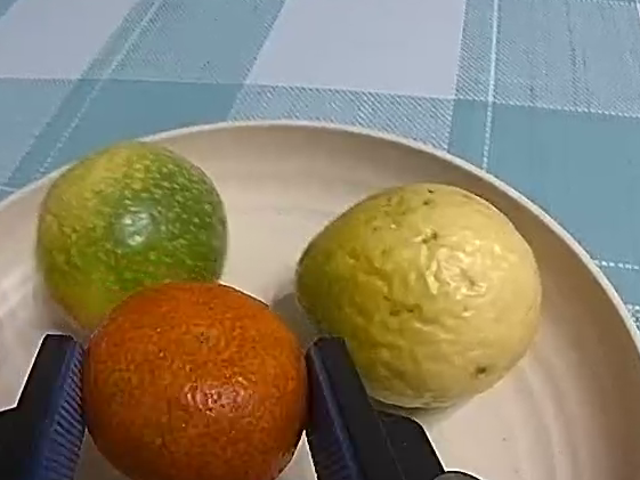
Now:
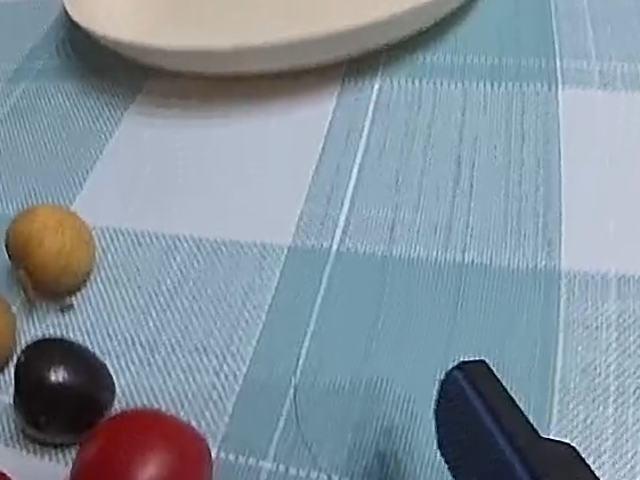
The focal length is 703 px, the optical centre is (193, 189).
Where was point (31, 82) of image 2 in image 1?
out of view
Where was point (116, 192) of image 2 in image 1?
out of view
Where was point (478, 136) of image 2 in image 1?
out of view
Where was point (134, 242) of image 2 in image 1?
out of view
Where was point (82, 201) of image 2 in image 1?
out of view
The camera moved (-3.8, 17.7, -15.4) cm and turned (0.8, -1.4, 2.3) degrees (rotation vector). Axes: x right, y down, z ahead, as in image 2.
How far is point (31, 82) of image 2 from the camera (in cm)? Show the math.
In image 1: out of view, so can't triangulate
Depth by eye: about 29.2 cm
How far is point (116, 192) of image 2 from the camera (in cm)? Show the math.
In image 1: out of view, so can't triangulate
Depth by eye: about 23.4 cm
